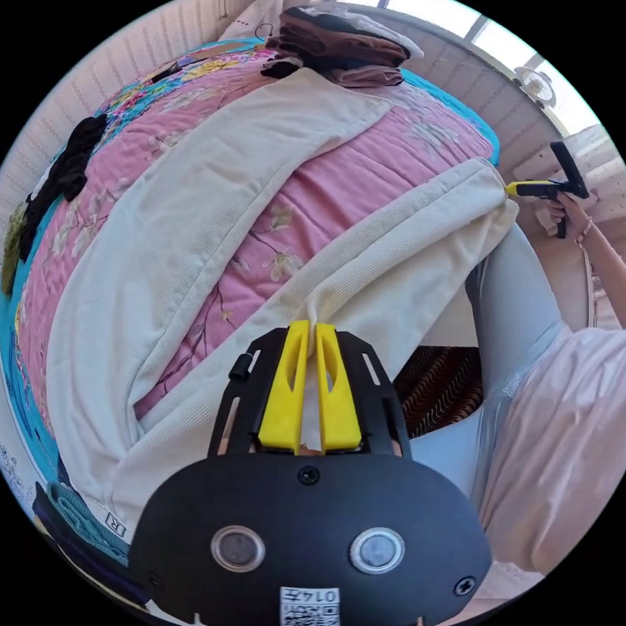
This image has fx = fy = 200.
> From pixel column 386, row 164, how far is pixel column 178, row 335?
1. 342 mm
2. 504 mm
1. 342 mm
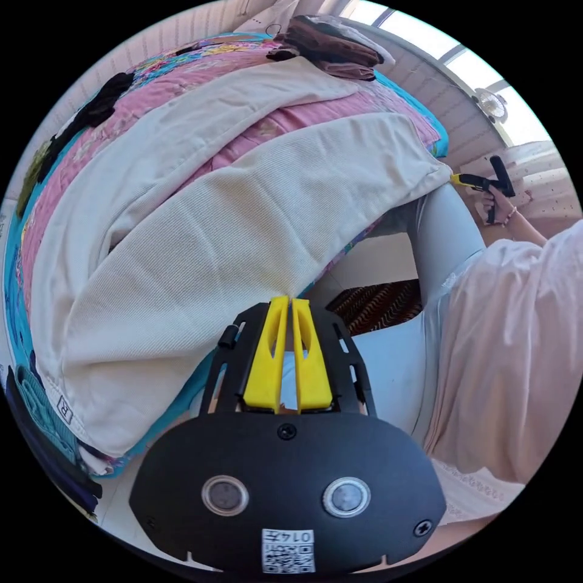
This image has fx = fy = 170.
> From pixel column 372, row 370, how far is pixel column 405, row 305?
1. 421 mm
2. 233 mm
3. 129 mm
2. 233 mm
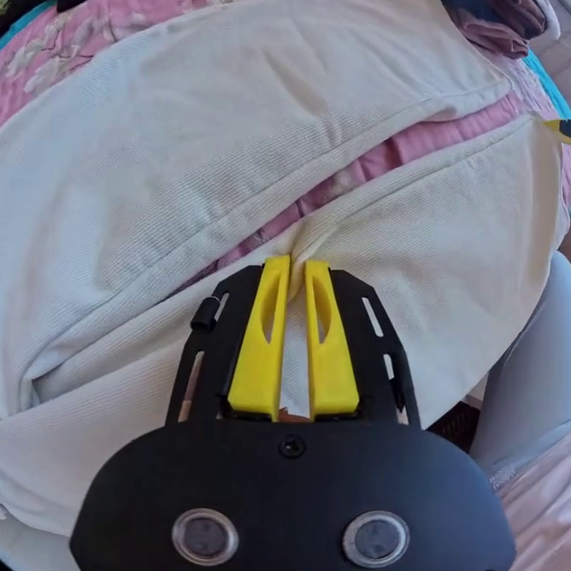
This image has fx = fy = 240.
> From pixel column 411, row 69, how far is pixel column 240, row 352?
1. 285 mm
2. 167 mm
1. 285 mm
